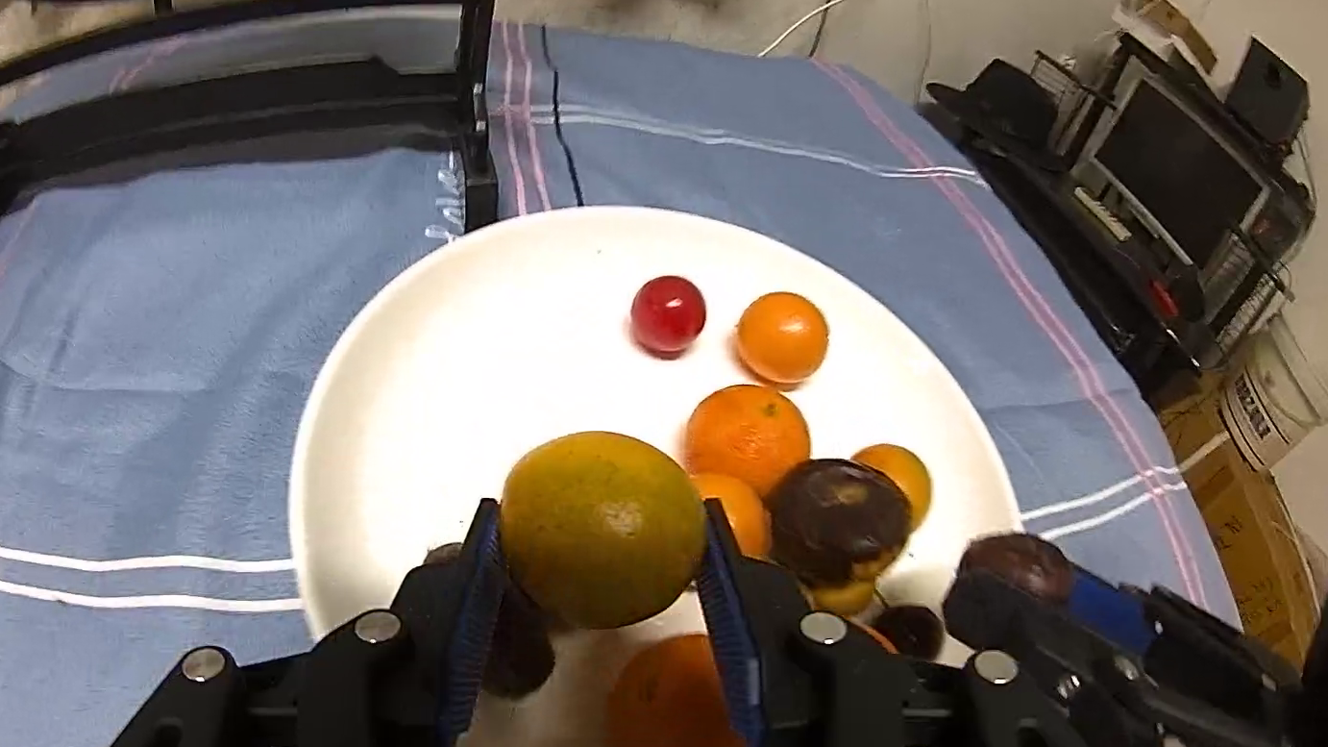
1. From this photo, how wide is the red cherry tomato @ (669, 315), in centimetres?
Probably around 3 centimetres.
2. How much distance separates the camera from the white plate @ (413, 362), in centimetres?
Depth: 20 centimetres.
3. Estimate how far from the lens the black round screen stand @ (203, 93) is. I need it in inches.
I'd say 9 inches.
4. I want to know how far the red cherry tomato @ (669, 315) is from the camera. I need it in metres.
It's about 0.22 metres away.
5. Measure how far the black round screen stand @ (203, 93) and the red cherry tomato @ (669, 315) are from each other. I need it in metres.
Around 0.27 metres, point to point.
